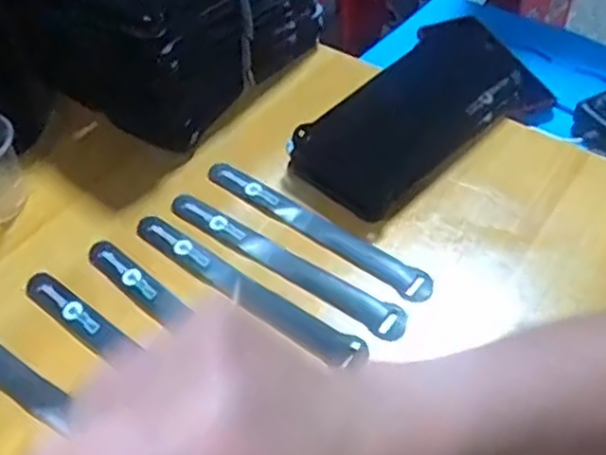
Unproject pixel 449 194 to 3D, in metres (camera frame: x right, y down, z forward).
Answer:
(0.115, -0.026, 0.546)

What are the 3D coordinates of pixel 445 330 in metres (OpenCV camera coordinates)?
(0.094, 0.067, 0.457)

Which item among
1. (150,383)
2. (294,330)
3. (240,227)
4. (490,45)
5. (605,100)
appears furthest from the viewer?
(490,45)

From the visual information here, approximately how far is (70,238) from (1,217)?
2.73 inches

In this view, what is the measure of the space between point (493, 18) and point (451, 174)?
41.5 centimetres

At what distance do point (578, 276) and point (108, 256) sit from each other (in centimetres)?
34.1

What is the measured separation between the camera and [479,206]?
532 millimetres

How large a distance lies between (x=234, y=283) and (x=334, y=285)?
0.070 metres

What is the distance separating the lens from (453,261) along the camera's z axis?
48.5 cm

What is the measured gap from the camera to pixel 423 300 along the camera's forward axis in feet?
1.547

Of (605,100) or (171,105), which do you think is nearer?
(171,105)

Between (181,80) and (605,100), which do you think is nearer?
(181,80)

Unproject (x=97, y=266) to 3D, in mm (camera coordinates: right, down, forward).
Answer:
(-150, 29, 510)

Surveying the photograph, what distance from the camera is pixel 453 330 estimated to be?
456 millimetres

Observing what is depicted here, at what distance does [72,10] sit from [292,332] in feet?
1.021

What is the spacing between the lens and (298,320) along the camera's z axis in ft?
1.506

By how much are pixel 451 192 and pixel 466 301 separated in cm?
10.8

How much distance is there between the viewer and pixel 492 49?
852 mm

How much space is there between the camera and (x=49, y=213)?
1.808 ft

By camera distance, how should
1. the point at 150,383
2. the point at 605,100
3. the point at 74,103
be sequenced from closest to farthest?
the point at 150,383 → the point at 74,103 → the point at 605,100

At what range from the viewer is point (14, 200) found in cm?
55.9

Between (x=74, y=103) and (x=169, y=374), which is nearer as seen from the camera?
(x=169, y=374)

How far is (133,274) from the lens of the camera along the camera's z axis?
49.5 centimetres
